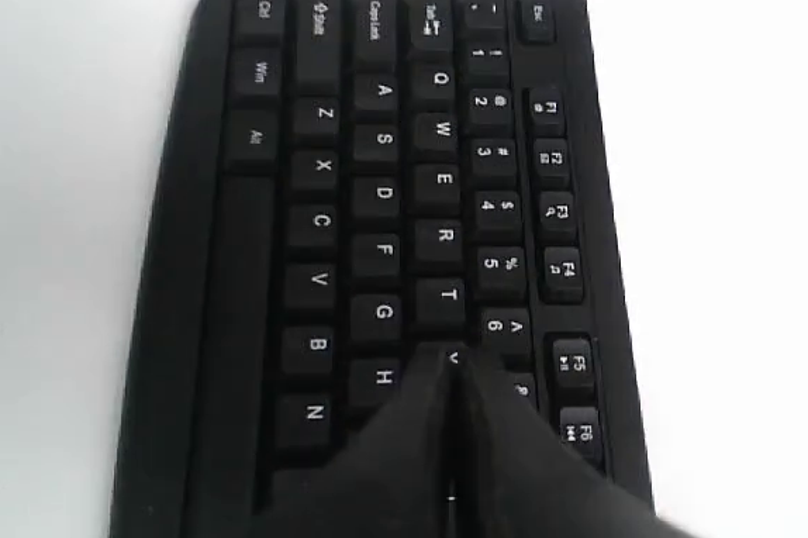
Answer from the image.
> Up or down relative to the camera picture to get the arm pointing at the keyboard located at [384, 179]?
Up
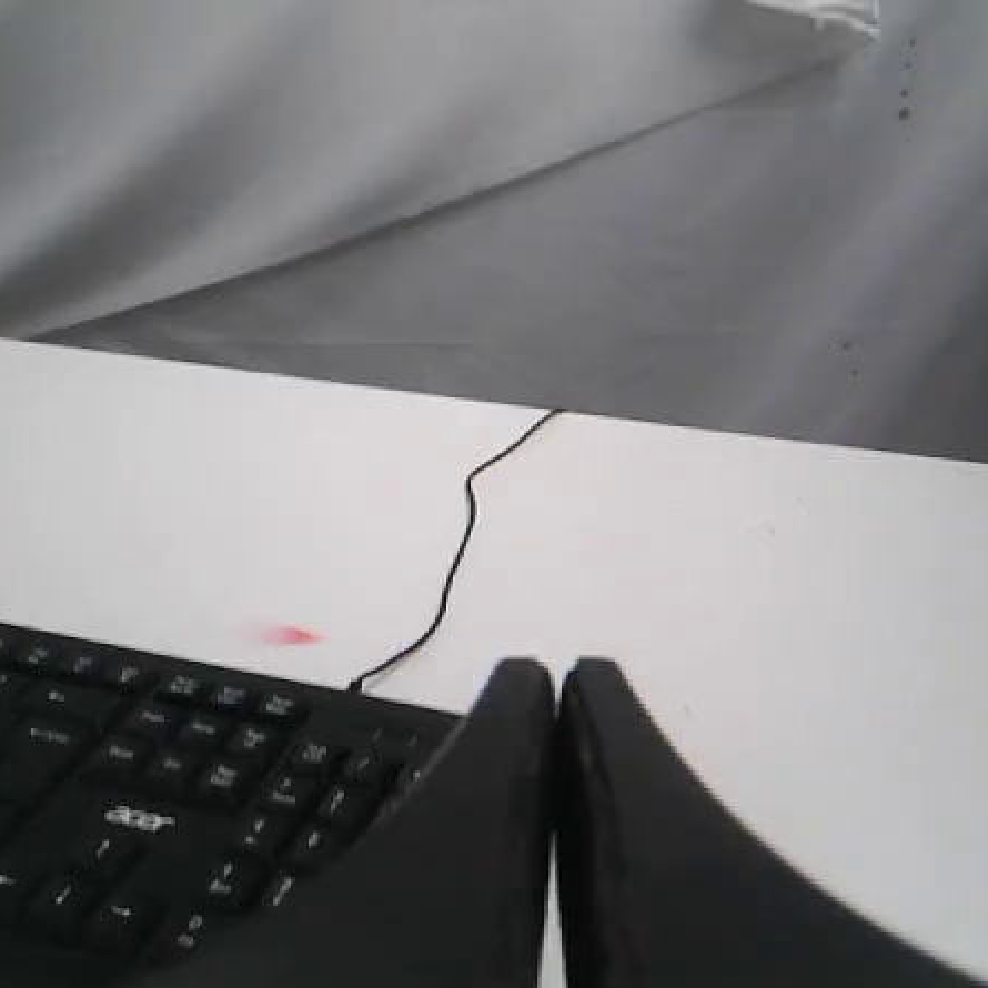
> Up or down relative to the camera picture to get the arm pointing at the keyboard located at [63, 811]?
Down
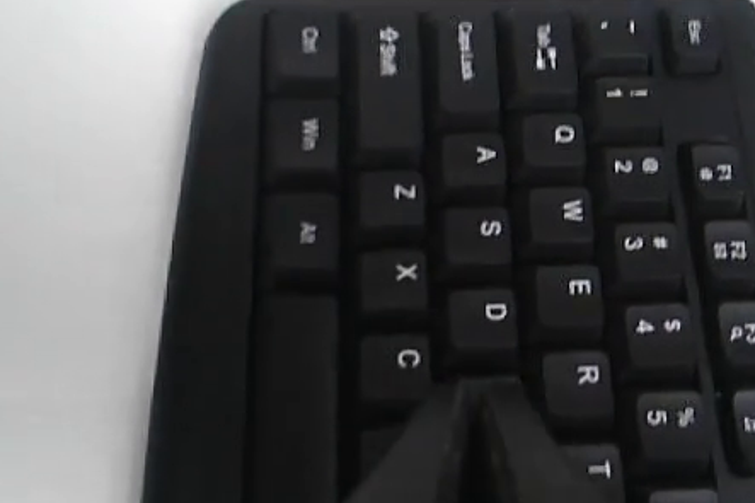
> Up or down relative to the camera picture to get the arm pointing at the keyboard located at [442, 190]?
Up
